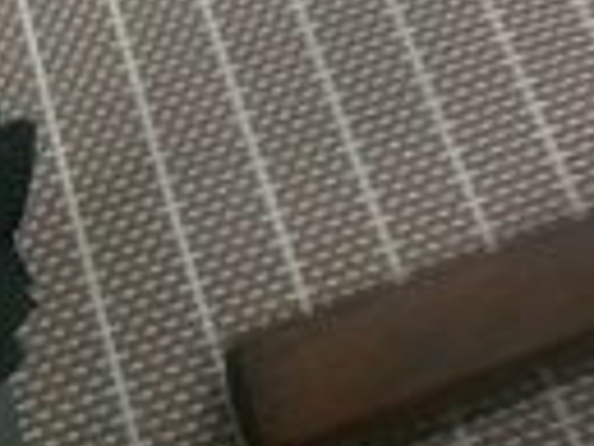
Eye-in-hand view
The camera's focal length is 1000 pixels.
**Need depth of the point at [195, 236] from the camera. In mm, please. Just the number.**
135

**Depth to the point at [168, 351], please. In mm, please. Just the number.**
132

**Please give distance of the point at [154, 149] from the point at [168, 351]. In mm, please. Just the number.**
28

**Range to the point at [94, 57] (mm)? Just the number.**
144

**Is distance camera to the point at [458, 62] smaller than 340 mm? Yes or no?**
Yes.

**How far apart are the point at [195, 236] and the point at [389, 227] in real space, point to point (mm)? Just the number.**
26

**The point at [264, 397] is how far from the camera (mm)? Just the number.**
121

